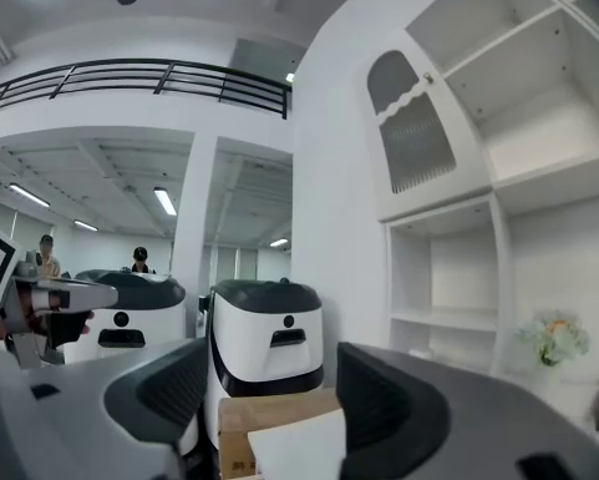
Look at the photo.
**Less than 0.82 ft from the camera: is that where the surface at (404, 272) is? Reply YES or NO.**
NO

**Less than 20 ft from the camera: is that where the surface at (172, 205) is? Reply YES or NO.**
YES

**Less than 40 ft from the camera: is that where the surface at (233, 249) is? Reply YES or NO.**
YES

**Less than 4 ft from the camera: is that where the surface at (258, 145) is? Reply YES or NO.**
NO

